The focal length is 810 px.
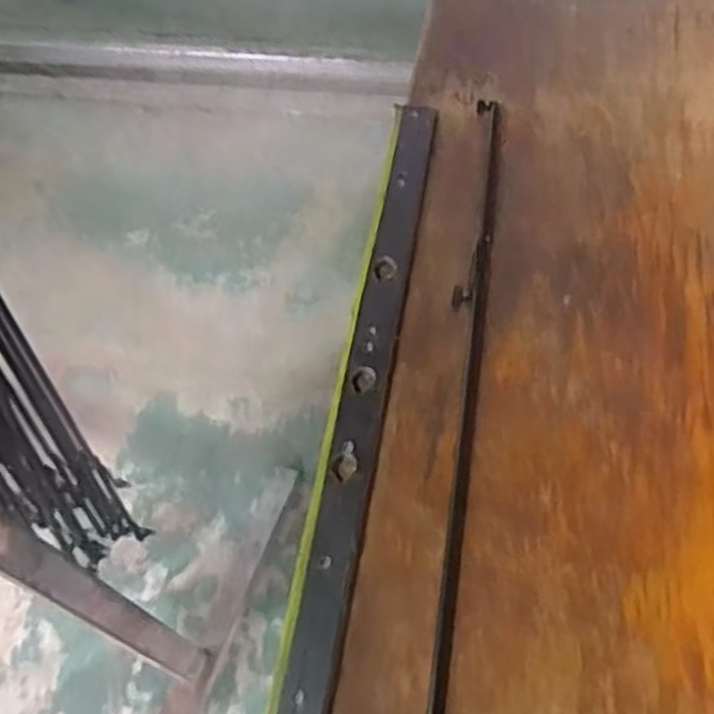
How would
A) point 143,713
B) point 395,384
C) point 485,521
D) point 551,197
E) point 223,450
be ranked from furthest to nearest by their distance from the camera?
point 223,450, point 143,713, point 551,197, point 395,384, point 485,521

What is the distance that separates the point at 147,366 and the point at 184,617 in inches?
23.38

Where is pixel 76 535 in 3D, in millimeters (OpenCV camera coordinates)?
(-433, 282, 1327)

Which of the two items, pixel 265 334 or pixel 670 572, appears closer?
pixel 670 572

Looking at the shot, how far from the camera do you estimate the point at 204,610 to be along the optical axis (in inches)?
60.31

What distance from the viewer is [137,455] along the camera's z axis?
5.743ft

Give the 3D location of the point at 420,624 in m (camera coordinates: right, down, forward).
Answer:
(0.057, 0.239, 0.714)

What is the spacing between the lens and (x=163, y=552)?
63.10 inches

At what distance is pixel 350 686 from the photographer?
2.280 ft

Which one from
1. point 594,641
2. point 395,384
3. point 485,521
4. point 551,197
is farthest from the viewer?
point 551,197

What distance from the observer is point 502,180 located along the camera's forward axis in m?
1.00

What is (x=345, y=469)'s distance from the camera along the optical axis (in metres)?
0.80

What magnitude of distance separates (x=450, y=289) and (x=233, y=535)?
0.88 metres

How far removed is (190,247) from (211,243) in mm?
52

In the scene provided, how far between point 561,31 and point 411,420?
0.65 m

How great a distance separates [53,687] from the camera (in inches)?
59.78

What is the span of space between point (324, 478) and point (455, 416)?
146 millimetres

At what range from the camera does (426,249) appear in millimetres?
945

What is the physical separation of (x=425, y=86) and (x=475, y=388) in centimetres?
47.0

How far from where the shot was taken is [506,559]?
0.74m

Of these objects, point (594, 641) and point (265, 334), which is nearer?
point (594, 641)

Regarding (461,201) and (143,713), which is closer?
(461,201)

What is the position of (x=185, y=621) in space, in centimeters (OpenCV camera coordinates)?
(-31.0, 49.0, 153.4)
